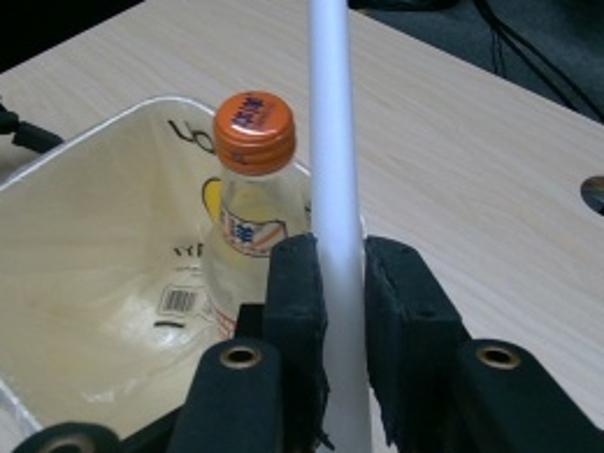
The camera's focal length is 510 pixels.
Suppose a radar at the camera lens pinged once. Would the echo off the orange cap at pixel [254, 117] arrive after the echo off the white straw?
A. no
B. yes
B
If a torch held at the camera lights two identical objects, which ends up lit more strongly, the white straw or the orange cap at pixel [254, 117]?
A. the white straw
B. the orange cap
A
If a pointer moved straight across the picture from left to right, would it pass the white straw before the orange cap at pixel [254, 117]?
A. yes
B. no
B
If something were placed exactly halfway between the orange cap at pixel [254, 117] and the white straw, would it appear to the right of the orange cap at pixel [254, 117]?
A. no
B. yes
B
